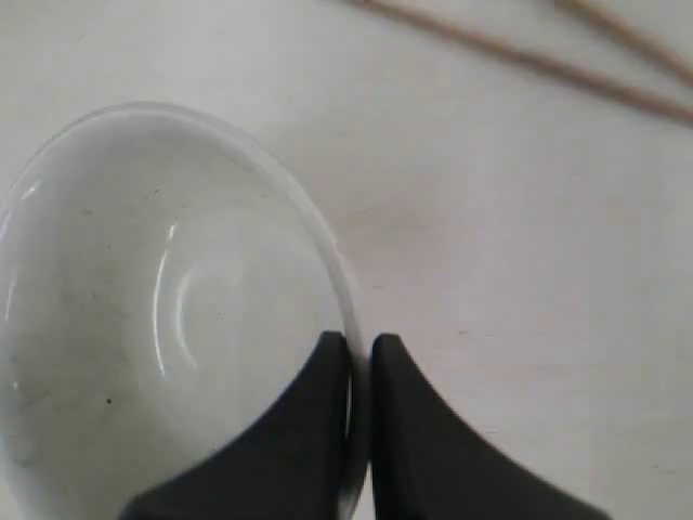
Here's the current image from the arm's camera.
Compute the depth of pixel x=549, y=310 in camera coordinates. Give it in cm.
25.5
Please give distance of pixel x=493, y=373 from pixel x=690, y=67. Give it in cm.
16.2
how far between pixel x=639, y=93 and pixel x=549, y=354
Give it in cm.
12.5
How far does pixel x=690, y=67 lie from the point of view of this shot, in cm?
23.2
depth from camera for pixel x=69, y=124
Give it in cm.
26.4
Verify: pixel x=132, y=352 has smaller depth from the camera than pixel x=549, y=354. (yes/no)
Yes.
